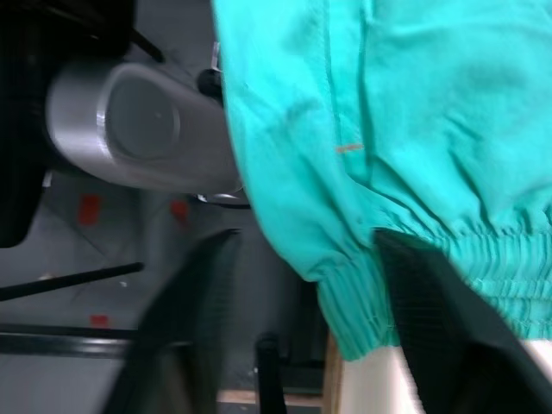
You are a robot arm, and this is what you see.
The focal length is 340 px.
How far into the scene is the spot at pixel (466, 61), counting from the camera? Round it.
0.10 metres.
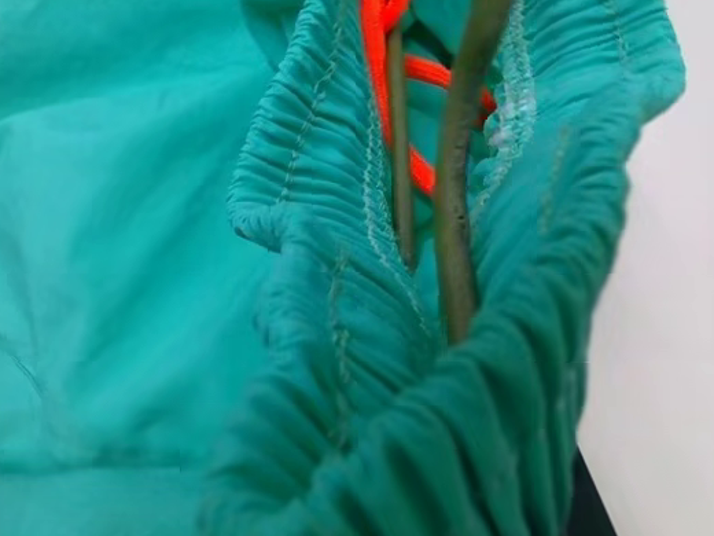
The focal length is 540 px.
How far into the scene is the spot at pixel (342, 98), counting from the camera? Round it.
0.10 metres.
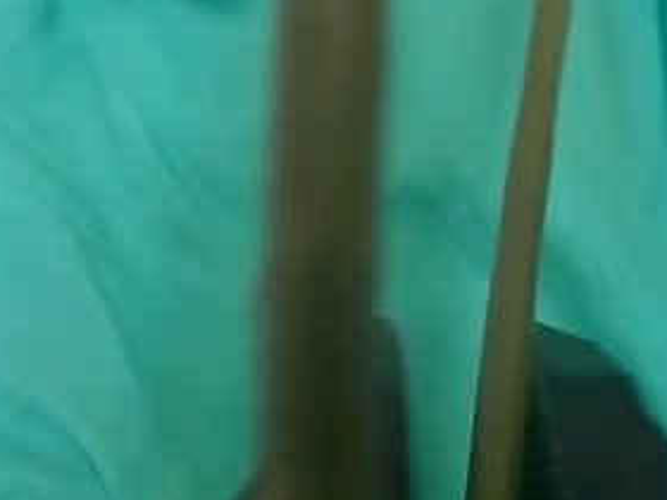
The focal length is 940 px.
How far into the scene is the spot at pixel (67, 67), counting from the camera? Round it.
0.21 metres.
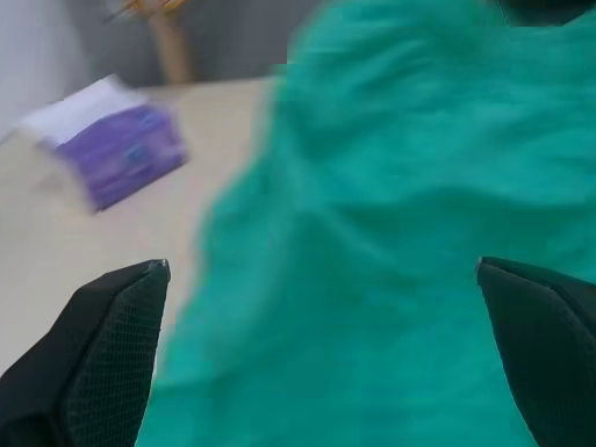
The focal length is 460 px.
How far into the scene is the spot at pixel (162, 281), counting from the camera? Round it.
0.10 metres.
